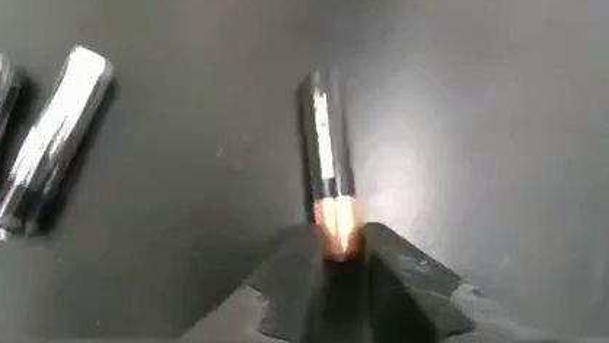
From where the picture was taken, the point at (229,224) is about 0.116 m away.
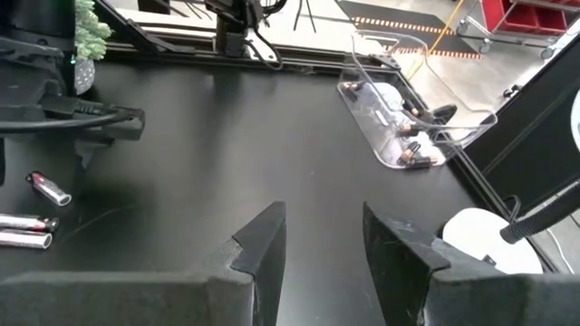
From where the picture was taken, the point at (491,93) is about 3.020 m away.
